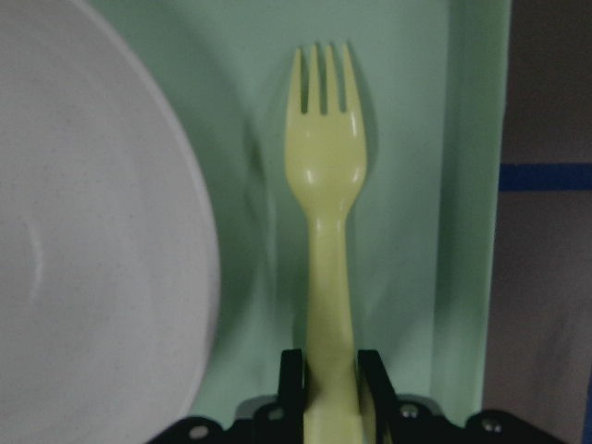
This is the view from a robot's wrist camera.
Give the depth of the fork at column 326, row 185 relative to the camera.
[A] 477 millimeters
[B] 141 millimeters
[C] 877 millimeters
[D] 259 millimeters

B

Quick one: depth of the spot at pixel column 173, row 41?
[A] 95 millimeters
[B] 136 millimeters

B

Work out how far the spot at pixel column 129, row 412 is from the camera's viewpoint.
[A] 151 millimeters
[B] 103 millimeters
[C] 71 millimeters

A

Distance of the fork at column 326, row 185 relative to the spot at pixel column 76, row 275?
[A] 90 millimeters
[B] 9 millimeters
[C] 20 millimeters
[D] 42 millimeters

A

